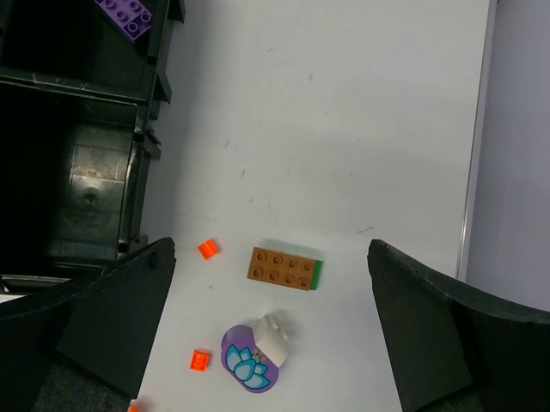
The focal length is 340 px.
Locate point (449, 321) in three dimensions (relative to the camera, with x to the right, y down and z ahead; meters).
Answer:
(0.038, 0.026, 0.075)

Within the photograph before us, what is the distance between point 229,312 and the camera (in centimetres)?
35.1

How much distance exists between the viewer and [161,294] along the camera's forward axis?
5.30 inches

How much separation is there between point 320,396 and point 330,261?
147 millimetres

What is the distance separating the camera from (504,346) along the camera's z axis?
0.057 metres

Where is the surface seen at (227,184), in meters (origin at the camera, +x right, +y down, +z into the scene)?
(-0.057, -0.021, 0.357)

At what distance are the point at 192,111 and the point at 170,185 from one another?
3.23 inches

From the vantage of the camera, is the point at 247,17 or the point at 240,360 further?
the point at 247,17

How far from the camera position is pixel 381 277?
0.421 feet

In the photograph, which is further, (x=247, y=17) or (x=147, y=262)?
(x=247, y=17)

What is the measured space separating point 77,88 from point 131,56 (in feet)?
0.349

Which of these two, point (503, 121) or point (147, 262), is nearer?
point (147, 262)

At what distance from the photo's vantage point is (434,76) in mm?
406

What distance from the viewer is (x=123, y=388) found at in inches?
4.05

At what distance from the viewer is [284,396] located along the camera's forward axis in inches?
14.08

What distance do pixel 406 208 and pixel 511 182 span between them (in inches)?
5.08

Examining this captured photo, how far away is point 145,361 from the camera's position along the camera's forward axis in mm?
121

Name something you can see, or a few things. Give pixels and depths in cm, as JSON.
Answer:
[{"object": "brown brick", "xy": [282, 268], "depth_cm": 33.5}]
